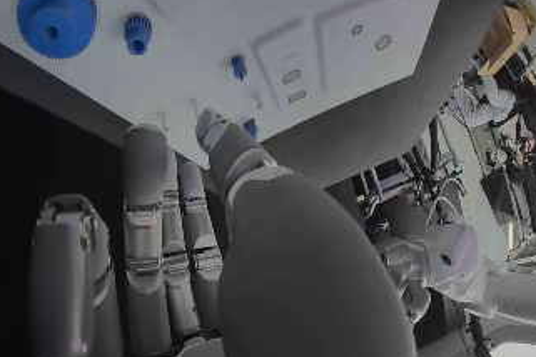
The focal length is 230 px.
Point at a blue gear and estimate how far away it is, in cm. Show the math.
Pixel: (137, 25)
Edge pixels: (138, 14), (138, 54)
Size in pixels = 54 − 14 = 40 px
Physical size ≈ 2.6 cm
Depth = focal length × physical size / size in pixels = 230 × 2.6 / 40 = 14.9 cm
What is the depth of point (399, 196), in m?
1.429
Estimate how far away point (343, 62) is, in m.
0.233
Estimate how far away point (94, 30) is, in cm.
12.3
